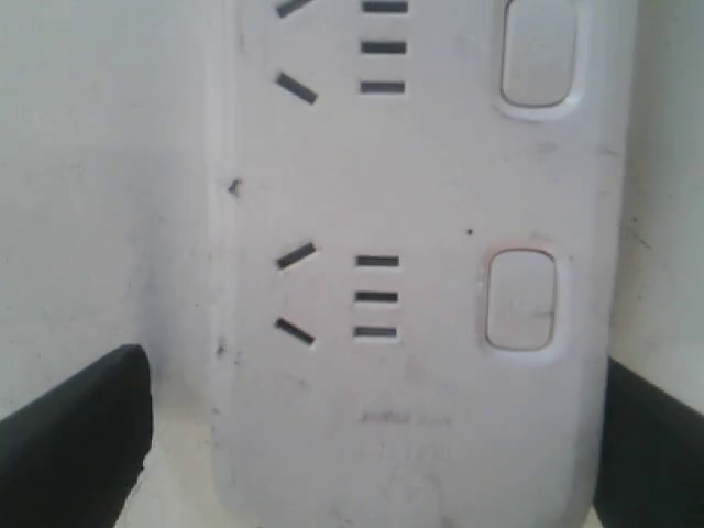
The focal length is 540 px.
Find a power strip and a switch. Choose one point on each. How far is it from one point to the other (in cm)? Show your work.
Power strip: pixel (416, 154), depth ≈ 8.7 cm
Switch: pixel (521, 274), depth ≈ 8.8 cm
Gap across the image ≈ 2.6 cm
Depth gap = 8.8 - 8.7 = 0.1 cm
Straight-line distance = √(gap across the image² + depth gap²) = √(2.6² + 0.1²) = 2.6 cm
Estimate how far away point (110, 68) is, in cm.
11.3
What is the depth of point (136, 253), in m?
0.118
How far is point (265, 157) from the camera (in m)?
0.088
